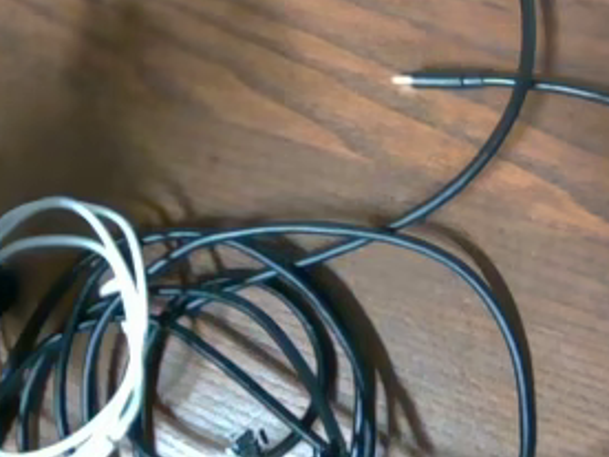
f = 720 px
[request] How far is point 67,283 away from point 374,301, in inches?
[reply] 5.0in
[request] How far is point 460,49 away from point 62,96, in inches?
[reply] 6.5in
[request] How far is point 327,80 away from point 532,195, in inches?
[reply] 3.5in
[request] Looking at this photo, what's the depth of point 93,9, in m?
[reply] 0.311m
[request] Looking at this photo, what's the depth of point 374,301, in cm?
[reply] 26.0cm
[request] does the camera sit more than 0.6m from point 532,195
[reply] no
